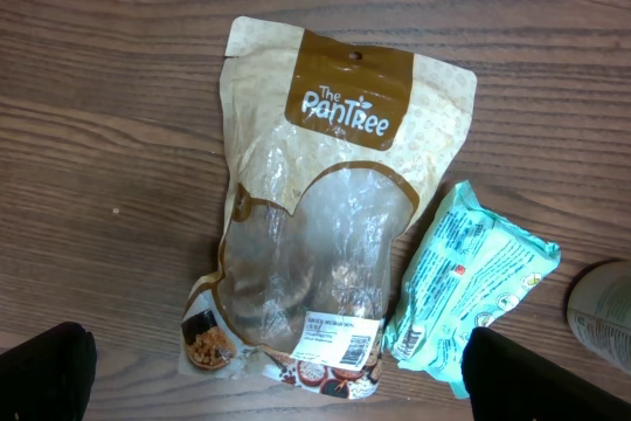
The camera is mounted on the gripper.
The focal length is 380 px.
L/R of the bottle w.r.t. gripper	right
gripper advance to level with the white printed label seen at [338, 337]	102 mm
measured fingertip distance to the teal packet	181 mm
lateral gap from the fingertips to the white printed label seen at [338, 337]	right by 40 mm
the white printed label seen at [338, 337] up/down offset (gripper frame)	down by 97 mm
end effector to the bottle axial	111 mm
